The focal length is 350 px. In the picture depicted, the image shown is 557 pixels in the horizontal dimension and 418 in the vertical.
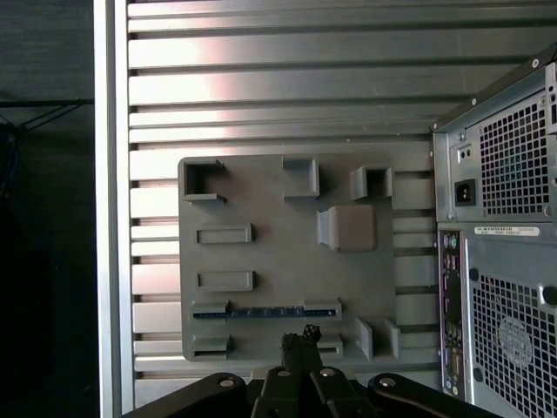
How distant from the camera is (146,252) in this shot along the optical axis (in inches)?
14.17

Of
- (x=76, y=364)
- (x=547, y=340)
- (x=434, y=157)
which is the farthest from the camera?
(x=76, y=364)

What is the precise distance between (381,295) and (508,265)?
0.13 meters

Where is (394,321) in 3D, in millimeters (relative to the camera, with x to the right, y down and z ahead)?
(119, 109, 348)

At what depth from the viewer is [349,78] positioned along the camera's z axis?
0.36 metres

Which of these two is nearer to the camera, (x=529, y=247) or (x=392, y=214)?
(x=529, y=247)

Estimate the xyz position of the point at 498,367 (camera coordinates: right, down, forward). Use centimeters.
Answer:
(16.4, 11.4, 25.3)

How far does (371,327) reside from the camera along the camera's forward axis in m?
0.34

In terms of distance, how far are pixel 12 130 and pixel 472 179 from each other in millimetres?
1365

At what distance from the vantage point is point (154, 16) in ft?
1.21

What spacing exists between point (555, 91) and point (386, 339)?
23.5 cm

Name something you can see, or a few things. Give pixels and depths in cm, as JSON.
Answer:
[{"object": "grey fixture plate", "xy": [271, 252], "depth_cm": 35.0}]

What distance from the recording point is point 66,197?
1204mm

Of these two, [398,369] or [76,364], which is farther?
[76,364]

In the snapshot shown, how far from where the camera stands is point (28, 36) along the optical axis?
4.072ft

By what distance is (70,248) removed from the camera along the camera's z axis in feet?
3.92

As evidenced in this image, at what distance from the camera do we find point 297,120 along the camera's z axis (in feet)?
1.19

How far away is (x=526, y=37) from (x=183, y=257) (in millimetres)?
427
